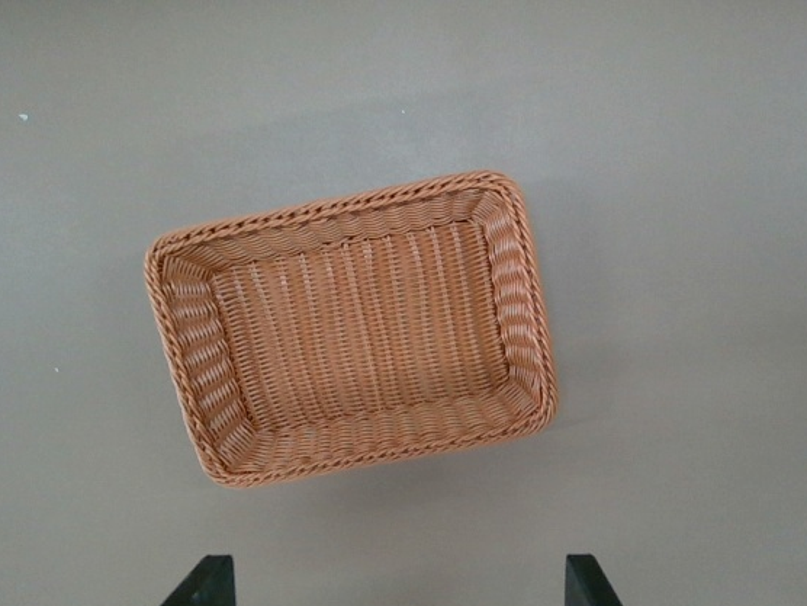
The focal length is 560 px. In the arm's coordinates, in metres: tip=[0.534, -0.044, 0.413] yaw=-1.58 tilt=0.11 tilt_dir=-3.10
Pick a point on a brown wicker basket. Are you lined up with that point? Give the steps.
Brown wicker basket: pixel (363, 327)
Going straight down, the gripper lands at: (424, 335)
Offset right in the image ~ -0.060 m
Offset up in the image ~ 0.008 m
Image right, in the arm's axes = (cos(yaw), sin(yaw)) = (cos(-1.58), sin(-1.58)) = (-0.009, -1.000)
Image up, in the arm's axes = (-sin(yaw), cos(yaw)) = (1.000, -0.009)
Move = offset right * image right + offset up * image up = -0.060 * (-0.009, -1.000) + 0.008 * (1.000, -0.009) = (0.009, 0.060) m
New position = tip + move = (0.534, -0.044) + (0.009, 0.060) = (0.543, 0.016) m
Distance to move = sqrt(0.009**2 + 0.060**2) = 0.061 m
Lined up (within 0.02 m)? 0.061 >= 0.02, so no
